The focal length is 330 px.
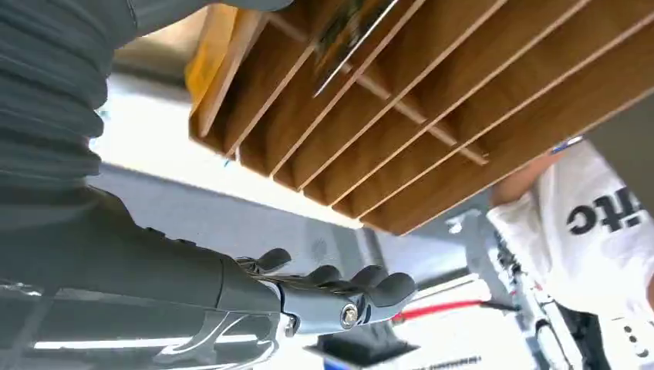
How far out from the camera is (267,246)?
303.6cm

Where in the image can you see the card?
(348, 31)

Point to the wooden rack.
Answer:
(431, 130)

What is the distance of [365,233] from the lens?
2.108 metres
